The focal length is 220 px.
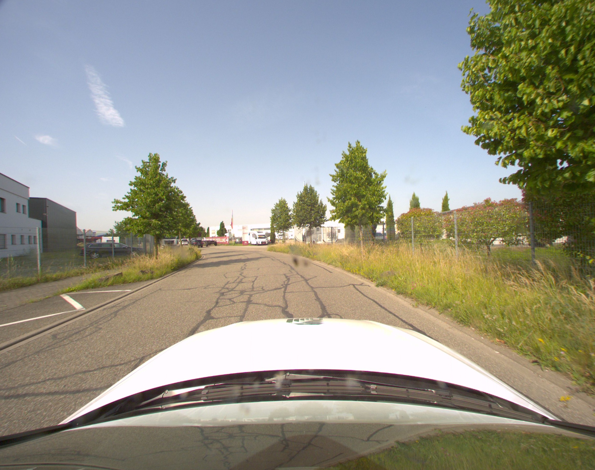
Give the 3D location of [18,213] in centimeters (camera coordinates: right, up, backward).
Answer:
(-3437, 242, -2698)

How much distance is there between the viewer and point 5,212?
24688 millimetres

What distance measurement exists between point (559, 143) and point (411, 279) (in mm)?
3725

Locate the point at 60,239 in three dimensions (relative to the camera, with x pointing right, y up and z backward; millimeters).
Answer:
(-10564, -230, -9753)

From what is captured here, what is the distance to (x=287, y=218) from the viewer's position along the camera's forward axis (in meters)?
24.3

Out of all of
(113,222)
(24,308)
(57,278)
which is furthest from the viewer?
(113,222)

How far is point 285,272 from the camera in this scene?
28.4 feet

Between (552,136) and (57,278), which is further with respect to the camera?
(57,278)

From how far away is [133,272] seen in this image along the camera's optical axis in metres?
8.76

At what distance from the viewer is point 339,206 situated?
10242 mm

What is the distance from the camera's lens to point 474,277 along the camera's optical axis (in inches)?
193

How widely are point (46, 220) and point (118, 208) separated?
127 feet

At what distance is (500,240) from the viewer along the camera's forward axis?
27.3 ft

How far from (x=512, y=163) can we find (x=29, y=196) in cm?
4781

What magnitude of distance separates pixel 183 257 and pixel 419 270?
37.9 ft

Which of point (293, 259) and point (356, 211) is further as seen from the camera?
point (293, 259)

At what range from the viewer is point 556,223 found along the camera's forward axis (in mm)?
5418

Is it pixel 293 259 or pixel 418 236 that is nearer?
pixel 418 236

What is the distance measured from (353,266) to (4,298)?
10.5 meters

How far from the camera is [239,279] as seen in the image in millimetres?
7862

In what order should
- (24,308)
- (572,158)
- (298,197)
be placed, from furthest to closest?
1. (298,197)
2. (24,308)
3. (572,158)

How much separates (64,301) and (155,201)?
233 inches

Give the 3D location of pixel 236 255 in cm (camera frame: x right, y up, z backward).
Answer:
(-570, -184, -1938)
